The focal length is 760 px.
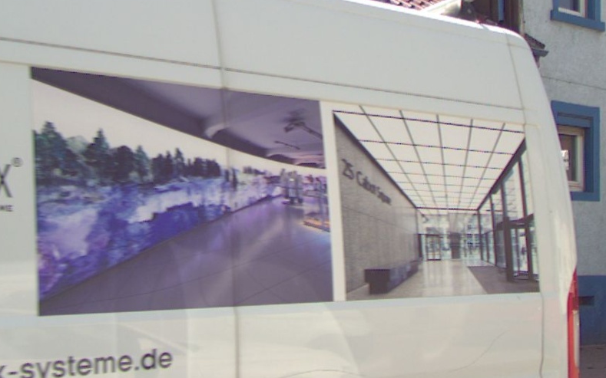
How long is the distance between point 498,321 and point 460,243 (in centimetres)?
34

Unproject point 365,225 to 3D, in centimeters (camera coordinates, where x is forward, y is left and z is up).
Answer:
(269, -21, -12)

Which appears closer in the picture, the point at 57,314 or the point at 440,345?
the point at 57,314

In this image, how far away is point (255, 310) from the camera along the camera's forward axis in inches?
92.2

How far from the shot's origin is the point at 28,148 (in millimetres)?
2012

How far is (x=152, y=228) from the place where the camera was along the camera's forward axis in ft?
7.17

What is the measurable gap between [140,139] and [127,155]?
6 cm

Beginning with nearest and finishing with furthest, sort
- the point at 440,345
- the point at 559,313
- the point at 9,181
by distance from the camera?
the point at 9,181, the point at 440,345, the point at 559,313

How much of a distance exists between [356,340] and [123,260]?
0.89 meters

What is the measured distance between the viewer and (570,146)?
3.42 meters

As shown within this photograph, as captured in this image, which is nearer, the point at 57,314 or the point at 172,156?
the point at 57,314

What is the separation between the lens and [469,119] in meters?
3.09

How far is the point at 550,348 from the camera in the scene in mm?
3221

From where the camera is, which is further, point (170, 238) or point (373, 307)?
point (373, 307)

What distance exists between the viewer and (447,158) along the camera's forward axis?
2979mm

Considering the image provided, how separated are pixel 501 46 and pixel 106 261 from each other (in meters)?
2.02

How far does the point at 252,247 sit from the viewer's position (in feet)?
7.81

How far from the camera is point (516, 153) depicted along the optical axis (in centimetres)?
321

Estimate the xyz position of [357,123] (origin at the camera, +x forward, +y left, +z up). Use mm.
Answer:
(2729, -184, 219)

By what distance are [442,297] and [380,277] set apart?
30 centimetres

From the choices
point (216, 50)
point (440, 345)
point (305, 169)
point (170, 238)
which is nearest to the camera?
point (170, 238)

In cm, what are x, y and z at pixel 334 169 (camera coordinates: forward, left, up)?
(264, -10, 6)

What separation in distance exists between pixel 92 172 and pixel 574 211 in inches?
85.2
